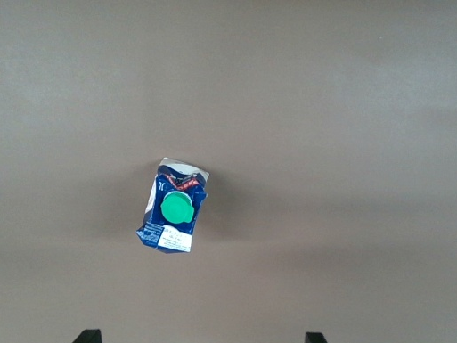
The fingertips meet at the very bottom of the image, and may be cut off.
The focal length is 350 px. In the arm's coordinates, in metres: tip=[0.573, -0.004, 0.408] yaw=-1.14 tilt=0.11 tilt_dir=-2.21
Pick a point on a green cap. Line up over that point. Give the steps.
Green cap: at (176, 207)
Where the gripper would land: (206, 199)
Error right in the picture ~ -0.031 m
Error up in the picture ~ 0.025 m, after correcting for the viewing angle (in raw pixels, the point is below the landing spot)
Picture right, in the arm's axes = (cos(yaw), sin(yaw)) = (cos(-1.14), sin(-1.14)) = (0.418, -0.909)
Picture up, in the arm's axes = (-sin(yaw), cos(yaw)) = (0.909, 0.418)
Move = error right * picture right + error up * picture up = -0.031 * (0.418, -0.909) + 0.025 * (0.909, 0.418) = (0.010, 0.039) m
Goal = tip + move = (0.573, -0.004) + (0.010, 0.039) = (0.583, 0.035) m
Distance to move = sqrt(0.010**2 + 0.039**2) = 0.040 m
Already lined up (within 0.02 m)? 0.040 >= 0.02, so no
